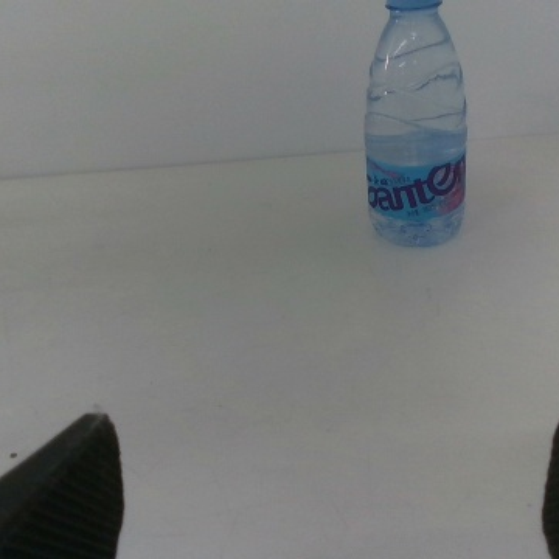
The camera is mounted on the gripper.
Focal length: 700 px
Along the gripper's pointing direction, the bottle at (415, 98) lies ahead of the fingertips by thirty-three centimetres.
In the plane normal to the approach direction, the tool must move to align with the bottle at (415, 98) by six centimetres to the right and three centimetres up.
